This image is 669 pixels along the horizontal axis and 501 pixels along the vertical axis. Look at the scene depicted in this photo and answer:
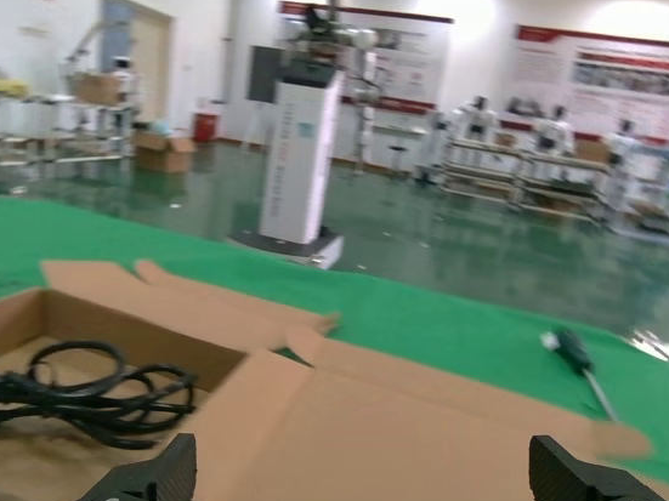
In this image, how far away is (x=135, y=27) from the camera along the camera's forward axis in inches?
227.39

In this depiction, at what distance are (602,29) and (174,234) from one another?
6576 millimetres

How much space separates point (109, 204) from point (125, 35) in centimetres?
297.4

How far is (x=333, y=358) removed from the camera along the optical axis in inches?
16.79

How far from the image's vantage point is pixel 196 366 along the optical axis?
17.48 inches

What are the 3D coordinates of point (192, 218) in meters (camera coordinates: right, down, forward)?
(-1.146, -0.255, 3.815)

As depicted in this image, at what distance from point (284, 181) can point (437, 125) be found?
4103 millimetres

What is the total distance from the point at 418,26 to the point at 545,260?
12.127 ft

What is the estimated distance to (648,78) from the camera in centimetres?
573.6

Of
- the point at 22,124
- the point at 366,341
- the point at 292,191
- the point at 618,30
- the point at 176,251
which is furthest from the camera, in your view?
the point at 618,30

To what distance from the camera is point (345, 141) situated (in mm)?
6070

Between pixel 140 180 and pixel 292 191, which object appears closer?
pixel 292 191

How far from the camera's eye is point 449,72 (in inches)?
244.46

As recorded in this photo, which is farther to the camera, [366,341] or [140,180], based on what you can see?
[140,180]

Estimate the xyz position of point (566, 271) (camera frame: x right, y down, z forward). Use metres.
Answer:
(1.878, 0.167, 3.869)

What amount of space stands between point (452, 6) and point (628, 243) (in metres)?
3.572

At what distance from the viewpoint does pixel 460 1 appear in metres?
5.995

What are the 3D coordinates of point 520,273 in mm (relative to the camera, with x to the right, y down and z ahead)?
(1406, 174, 3620)

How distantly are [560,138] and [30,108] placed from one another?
19.089 feet

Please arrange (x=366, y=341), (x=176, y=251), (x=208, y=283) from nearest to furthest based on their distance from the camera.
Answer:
(x=366, y=341), (x=208, y=283), (x=176, y=251)

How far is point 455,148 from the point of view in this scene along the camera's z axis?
6.085 metres

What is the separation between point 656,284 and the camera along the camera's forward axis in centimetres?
389.1

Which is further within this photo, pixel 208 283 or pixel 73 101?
pixel 73 101
